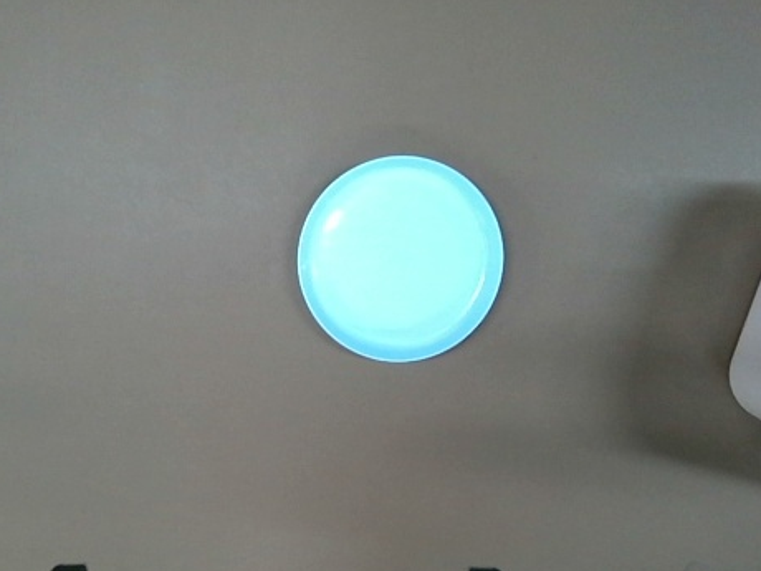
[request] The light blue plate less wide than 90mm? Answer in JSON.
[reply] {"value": false}
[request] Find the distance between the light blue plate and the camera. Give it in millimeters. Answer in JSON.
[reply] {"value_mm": 590}
